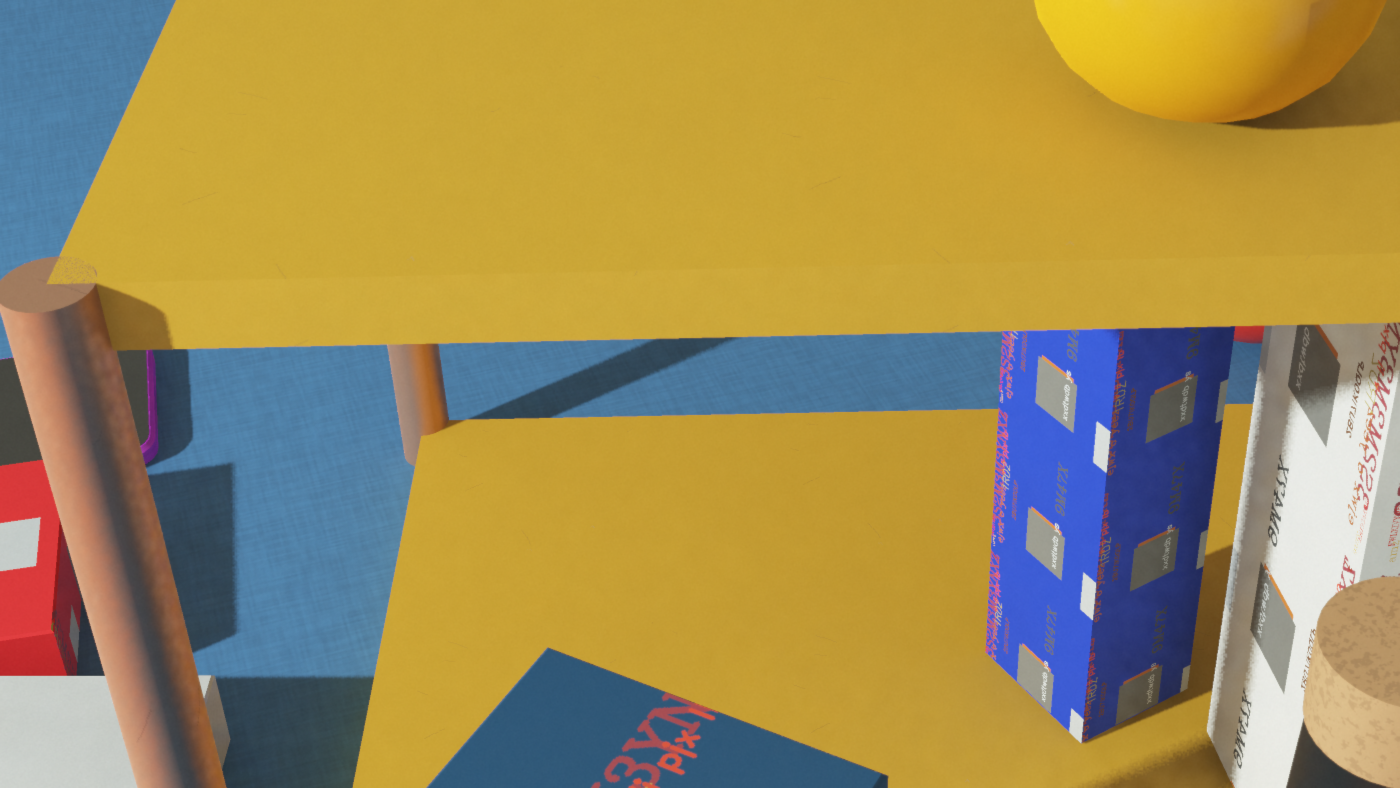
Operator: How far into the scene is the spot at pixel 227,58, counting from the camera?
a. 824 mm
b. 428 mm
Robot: b. 428 mm
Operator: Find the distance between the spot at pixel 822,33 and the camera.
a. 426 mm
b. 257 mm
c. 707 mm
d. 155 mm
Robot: a. 426 mm
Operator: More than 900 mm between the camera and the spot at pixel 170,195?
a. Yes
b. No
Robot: b. No
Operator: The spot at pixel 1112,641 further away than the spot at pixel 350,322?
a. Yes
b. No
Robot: a. Yes
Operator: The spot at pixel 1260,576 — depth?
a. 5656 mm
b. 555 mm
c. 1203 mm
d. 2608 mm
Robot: b. 555 mm
